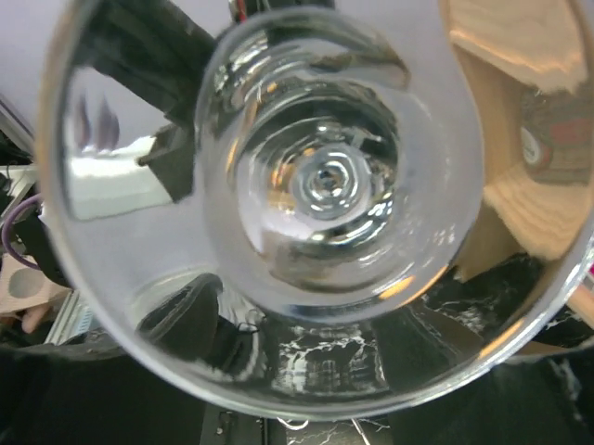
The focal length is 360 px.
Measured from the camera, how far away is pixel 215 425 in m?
0.634

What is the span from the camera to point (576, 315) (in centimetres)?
58.4

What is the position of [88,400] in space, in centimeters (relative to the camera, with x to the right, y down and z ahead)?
(-3.3, 2.7, 5.6)

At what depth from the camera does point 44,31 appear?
57.9cm

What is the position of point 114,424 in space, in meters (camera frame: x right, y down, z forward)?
(-0.034, 0.036, 0.065)

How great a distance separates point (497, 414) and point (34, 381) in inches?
2.70

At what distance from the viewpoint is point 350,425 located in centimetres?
57.3

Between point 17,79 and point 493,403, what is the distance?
2.690 feet

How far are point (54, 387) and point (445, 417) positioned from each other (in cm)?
6.9

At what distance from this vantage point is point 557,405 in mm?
46

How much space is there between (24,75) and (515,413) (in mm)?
814

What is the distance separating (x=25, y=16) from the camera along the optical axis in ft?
1.851

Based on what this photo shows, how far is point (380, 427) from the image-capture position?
1.829ft

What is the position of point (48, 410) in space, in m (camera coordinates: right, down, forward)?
(-0.035, 0.026, 0.051)

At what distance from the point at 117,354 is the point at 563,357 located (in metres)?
0.067

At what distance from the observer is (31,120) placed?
2.203 feet

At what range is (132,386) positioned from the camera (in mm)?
68
